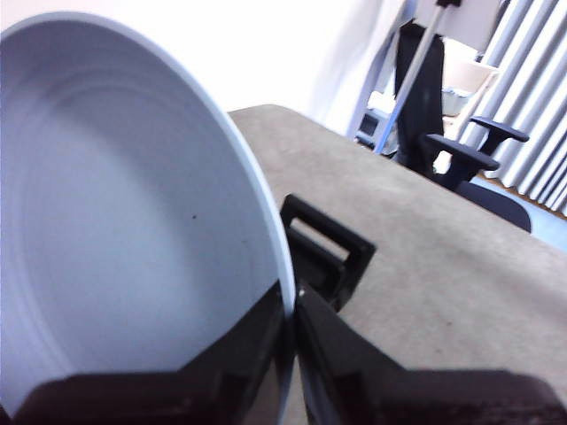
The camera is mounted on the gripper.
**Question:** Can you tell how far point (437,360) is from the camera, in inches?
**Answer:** 17.0 inches, roughly.

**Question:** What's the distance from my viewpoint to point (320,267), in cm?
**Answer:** Estimated at 40.9 centimeters.

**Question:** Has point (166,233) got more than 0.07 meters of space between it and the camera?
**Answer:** yes

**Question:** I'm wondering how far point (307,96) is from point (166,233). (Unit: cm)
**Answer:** They're about 98.7 centimeters apart.

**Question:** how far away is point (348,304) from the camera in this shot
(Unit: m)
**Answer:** Roughly 0.466 meters.

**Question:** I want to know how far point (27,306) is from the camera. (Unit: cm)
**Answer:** Around 18.6 centimeters.

